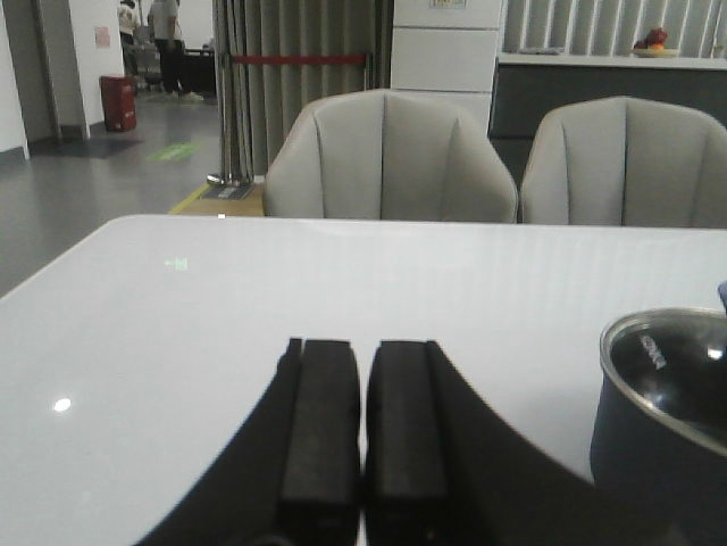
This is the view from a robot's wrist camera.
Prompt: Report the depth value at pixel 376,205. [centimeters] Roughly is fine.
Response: 117

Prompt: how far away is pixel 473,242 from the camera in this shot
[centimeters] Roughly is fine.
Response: 81

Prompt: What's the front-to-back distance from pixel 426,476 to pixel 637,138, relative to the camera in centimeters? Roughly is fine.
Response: 108

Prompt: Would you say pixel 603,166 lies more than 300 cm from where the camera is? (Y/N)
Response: N

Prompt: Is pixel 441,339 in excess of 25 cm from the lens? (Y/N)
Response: Y

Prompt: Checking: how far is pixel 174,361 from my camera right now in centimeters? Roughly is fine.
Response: 50

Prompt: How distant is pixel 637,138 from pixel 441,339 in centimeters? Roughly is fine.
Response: 85

